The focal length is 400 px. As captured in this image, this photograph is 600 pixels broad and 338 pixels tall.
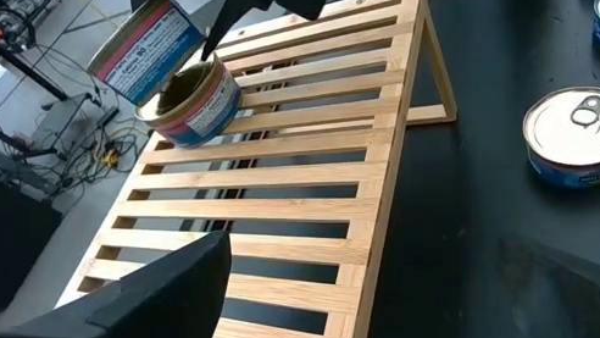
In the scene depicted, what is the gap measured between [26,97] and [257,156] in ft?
13.706

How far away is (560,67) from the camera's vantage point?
413 mm

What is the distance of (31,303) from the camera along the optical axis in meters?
2.127

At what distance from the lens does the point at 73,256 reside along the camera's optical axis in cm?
218.9

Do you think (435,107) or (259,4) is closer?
(259,4)

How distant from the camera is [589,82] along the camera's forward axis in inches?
15.20

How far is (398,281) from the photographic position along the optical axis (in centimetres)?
37.1

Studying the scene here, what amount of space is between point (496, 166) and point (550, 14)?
227 mm

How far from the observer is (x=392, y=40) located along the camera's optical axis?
12.18 inches

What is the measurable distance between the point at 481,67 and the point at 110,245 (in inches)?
17.34

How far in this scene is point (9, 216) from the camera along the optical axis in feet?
7.362

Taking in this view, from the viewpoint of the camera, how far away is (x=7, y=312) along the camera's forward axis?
217.8cm

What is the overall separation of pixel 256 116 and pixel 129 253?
184 mm

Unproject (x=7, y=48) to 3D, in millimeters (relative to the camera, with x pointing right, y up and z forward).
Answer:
(-2133, 883, 3053)

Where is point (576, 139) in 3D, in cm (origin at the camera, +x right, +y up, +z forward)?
(23.6, 2.5, 31.9)

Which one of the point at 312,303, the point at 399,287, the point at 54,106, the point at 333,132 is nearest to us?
the point at 312,303

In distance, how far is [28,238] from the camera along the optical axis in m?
2.312

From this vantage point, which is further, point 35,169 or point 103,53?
point 35,169

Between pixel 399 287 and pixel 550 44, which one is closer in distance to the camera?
pixel 399 287

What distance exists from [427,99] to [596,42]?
19.0 cm

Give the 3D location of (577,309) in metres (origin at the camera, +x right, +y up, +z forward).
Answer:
(0.054, -0.027, 0.072)

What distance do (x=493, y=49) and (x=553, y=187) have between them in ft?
0.684

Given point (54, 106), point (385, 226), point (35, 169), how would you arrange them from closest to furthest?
1. point (385, 226)
2. point (35, 169)
3. point (54, 106)
